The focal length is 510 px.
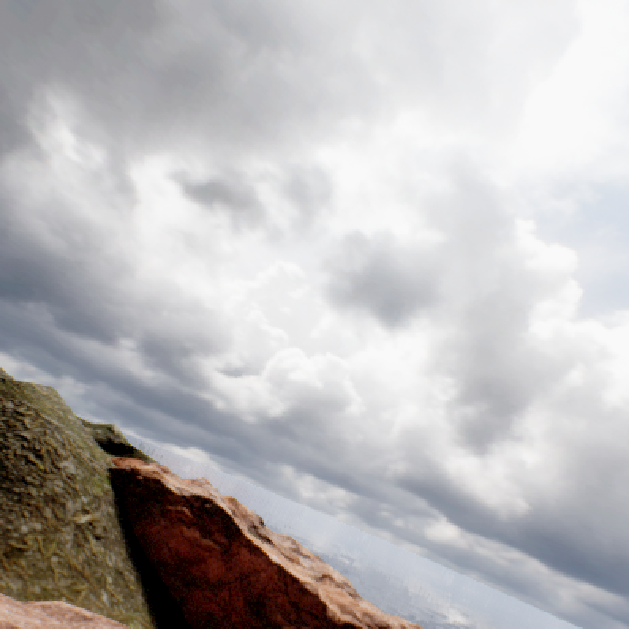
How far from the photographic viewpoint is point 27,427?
121 ft

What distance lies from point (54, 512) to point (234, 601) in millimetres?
15364

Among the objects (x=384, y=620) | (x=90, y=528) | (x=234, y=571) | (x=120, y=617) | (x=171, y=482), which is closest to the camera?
(x=120, y=617)

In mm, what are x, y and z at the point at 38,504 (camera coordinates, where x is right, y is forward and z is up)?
(-17951, 31757, -12663)

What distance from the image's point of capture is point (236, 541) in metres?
40.7

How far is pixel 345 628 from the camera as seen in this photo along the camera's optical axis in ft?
143

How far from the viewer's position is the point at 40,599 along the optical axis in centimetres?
2621

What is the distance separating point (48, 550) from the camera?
29.5m

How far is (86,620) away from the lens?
24.5 meters

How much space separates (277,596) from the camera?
40.4m

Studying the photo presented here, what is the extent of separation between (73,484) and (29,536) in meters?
6.49

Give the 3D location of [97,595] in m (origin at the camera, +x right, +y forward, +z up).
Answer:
(-13.70, 29.93, -17.89)

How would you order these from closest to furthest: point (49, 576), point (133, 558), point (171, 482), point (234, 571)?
point (49, 576)
point (133, 558)
point (234, 571)
point (171, 482)

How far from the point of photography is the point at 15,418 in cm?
3708

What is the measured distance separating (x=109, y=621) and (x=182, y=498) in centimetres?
1627

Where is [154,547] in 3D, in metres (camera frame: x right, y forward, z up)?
(-12.93, 38.74, -19.08)

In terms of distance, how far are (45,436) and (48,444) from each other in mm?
696

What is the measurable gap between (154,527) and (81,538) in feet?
25.2

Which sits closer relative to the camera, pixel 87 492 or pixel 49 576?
pixel 49 576

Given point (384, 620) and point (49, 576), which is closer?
point (49, 576)

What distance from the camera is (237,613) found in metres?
36.8

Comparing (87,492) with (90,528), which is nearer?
(90,528)

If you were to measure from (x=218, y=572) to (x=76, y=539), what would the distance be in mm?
11985
